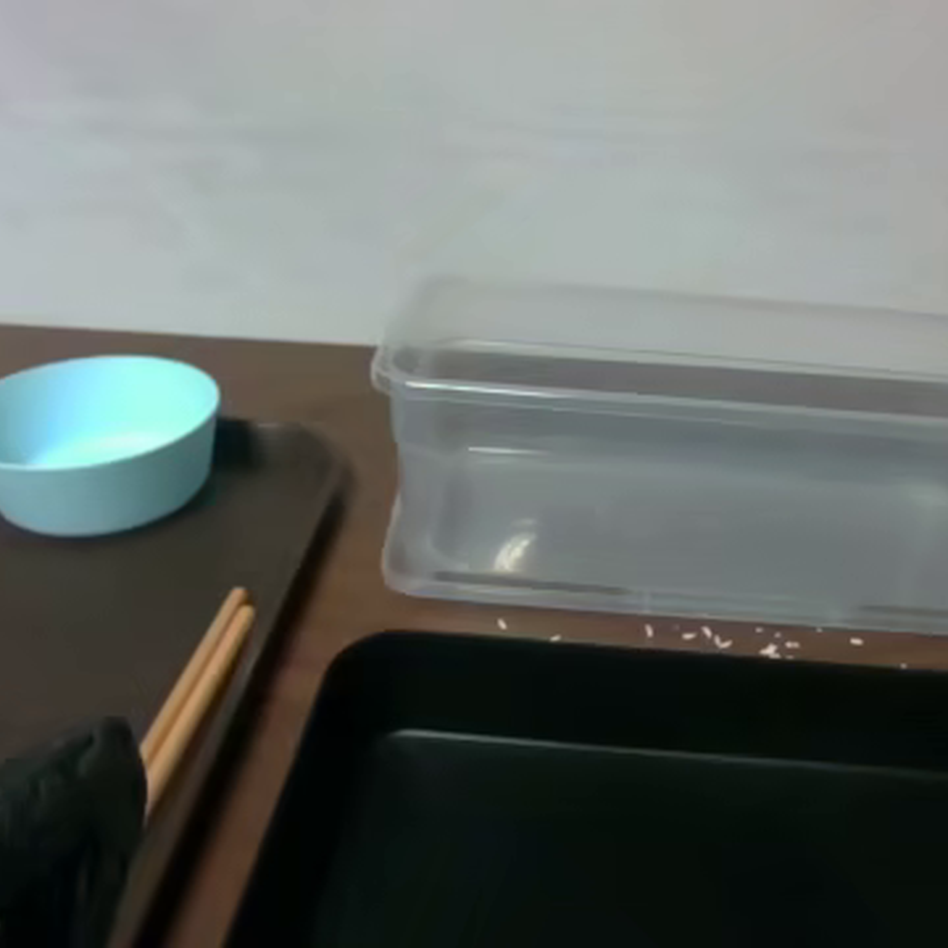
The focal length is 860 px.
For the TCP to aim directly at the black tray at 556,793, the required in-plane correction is 3mm to the right and 151mm down.
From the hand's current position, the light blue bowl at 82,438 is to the left.
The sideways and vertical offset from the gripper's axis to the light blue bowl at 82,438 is 241mm to the left and 96mm down.
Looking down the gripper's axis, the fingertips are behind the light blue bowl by 333mm.
